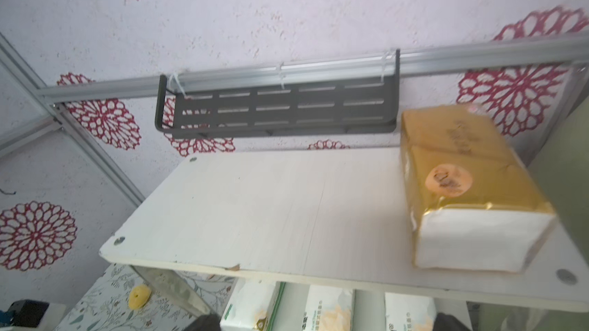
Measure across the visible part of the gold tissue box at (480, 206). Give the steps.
Physical size ~ 15.6 cm
Opposite edges: (468, 104), (488, 270)
Apparent size = sqrt((488 - 468)**2 + (270 - 104)**2) = 167 px
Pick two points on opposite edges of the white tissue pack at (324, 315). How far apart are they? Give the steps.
Physical size ~ 8.6 cm
Opposite edges: (304, 313), (351, 319)
Apparent size = sqrt((351 - 304)**2 + (319 - 313)**2) = 47 px
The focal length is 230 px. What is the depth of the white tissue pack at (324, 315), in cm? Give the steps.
Distance = focal length * physical size / apparent size = 230 * 8.6 / 47 = 42.1 cm
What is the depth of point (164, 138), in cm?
66.9
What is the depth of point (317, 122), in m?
0.44
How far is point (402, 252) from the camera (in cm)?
22.2
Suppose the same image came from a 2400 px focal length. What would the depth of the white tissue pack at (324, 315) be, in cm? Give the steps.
Distance = focal length * physical size / apparent size = 2400 * 8.6 / 47 = 439.1 cm
